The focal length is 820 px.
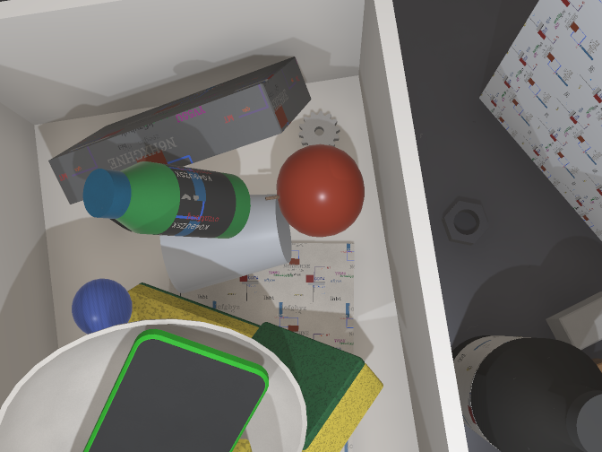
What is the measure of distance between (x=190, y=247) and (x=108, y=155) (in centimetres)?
8.7

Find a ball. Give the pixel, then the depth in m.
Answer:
[101, 305], 0.582 m

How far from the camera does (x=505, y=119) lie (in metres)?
0.67

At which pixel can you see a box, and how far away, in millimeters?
(190, 126), 559 millimeters

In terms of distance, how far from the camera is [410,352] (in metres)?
0.59

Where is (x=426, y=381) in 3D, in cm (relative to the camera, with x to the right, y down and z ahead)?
(7.8, 9.6, 50.7)

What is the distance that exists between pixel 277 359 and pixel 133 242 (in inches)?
10.10

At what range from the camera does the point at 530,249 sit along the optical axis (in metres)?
0.67

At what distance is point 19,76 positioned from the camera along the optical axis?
0.58 meters

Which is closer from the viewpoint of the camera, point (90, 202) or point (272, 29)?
point (90, 202)

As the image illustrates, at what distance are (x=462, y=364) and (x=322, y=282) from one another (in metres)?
0.14

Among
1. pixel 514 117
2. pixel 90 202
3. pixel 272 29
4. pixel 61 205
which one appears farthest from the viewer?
pixel 61 205

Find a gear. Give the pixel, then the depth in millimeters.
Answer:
[316, 125], 682 millimeters

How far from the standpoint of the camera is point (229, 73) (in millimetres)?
643

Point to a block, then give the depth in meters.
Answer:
(590, 319), 0.624 meters

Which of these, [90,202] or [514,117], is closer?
[90,202]

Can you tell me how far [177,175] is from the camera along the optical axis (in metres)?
0.53

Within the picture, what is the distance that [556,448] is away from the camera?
43.5 cm

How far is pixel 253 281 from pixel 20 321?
18.1 cm

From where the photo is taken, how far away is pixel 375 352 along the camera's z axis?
2.185 feet

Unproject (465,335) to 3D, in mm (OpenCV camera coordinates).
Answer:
(135, 90, 668)
